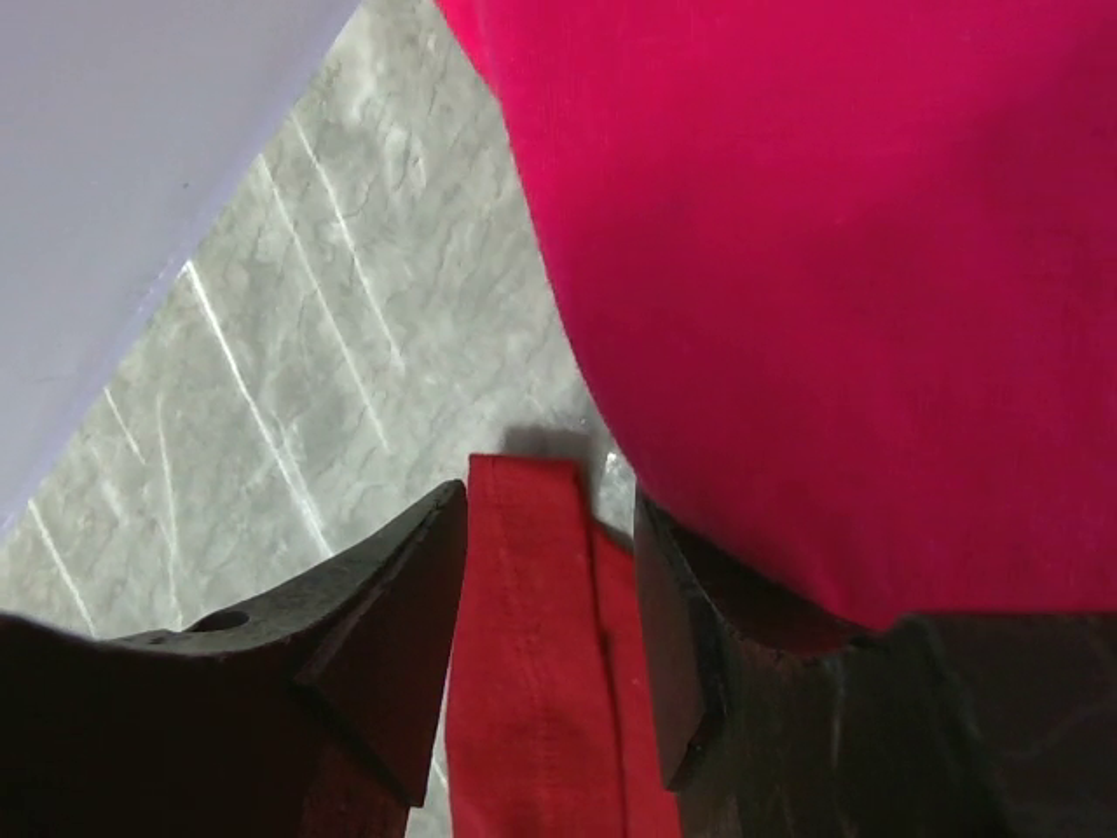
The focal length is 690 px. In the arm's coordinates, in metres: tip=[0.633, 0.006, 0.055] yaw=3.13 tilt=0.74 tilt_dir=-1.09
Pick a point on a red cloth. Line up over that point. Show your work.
Red cloth: at (548, 706)
Spot straight below the gripper: (603, 459)
Offset right in the image ≈ -0.015 m
Offset up in the image ≈ -0.077 m
Image right, in the arm's axes = (cos(yaw), sin(yaw)) = (cos(3.13), sin(3.13)) = (-1.000, 0.012)
Image up, in the arm's axes = (-sin(yaw), cos(yaw)) = (-0.012, -1.000)
Move = offset right × image right + offset up × image up = -0.015 × (-1.000, 0.012) + (-0.077) × (-0.012, -1.000) = (0.016, 0.077) m
New position = tip + move = (0.633, 0.006) + (0.016, 0.077) = (0.649, 0.083) m
Distance to move = √(0.016² + 0.077²) = 0.079 m
Lined up already (within 0.02 m)? 0.079 ≥ 0.02, so no
